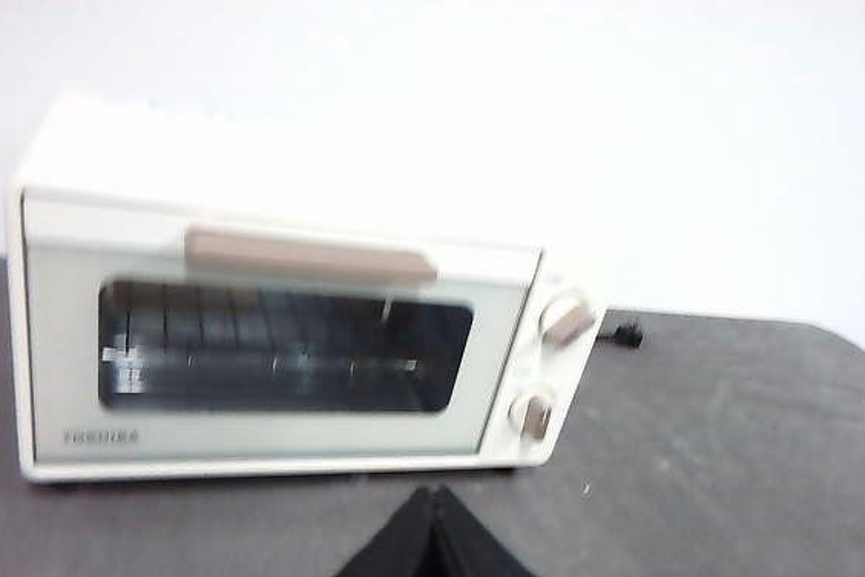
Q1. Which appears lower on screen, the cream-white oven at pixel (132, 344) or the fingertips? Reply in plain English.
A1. The fingertips are lower in the camera image.

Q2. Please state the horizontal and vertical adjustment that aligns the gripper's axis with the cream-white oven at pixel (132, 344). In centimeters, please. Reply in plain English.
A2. Aligning the claw with the cream-white oven at pixel (132, 344) in the tool frame takes 17 cm left and 5 cm down.

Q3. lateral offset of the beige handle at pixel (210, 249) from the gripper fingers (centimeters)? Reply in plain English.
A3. Laterally, the beige handle lies away from the gripper tips by 11 cm left.

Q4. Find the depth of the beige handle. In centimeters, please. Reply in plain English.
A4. The z-distance from the camera to the beige handle is 35 cm.

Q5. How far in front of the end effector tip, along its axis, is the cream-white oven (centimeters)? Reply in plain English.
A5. Along the gripper's pointing direction, the cream-white oven lies ahead of the fingertips by 27 cm.

